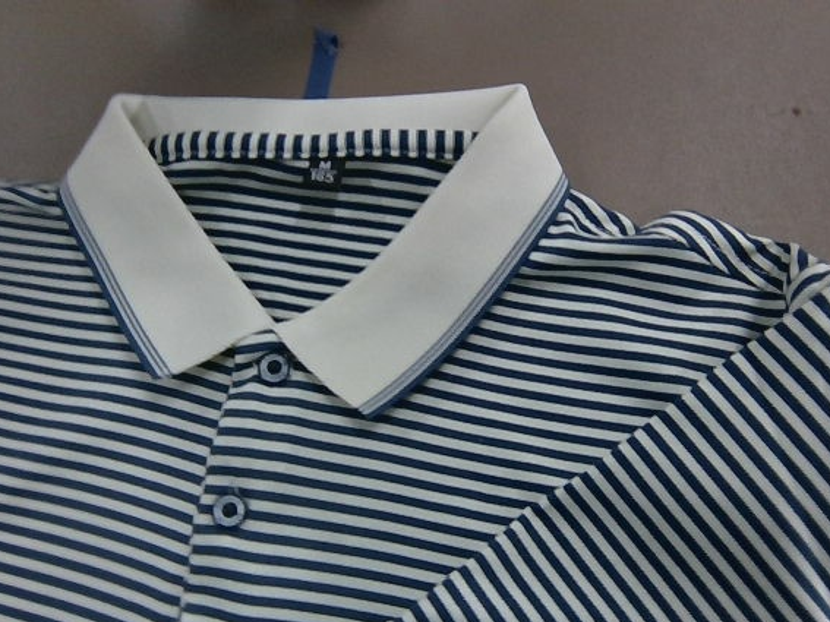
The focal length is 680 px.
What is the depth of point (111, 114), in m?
0.256
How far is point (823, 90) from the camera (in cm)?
25.9
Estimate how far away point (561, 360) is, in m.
0.234
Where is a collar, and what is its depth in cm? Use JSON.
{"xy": [372, 337], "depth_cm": 23.6}
